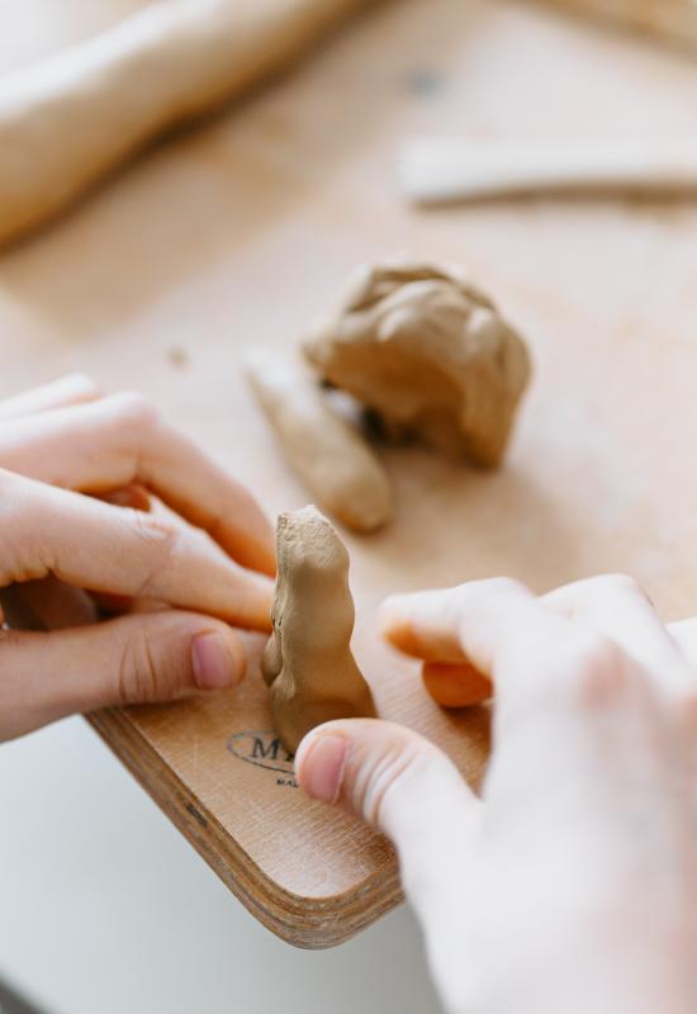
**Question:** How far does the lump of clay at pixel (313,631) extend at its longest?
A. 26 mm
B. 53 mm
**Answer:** B

